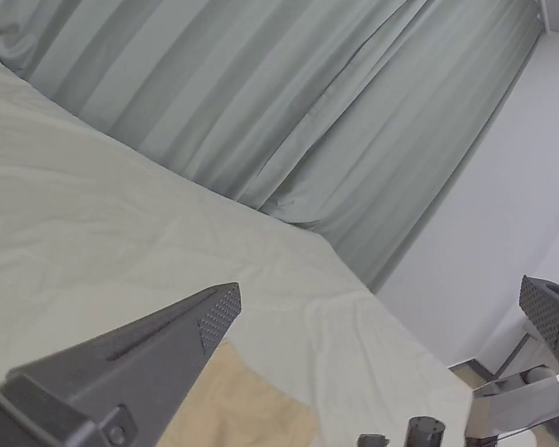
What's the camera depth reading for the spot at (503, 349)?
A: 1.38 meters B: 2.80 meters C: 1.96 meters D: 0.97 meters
C: 1.96 meters
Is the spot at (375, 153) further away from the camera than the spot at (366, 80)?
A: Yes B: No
A: Yes
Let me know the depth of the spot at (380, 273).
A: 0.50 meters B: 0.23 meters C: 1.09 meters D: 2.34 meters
D: 2.34 meters
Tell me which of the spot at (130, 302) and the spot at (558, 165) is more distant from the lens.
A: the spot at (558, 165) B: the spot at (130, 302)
A: the spot at (558, 165)
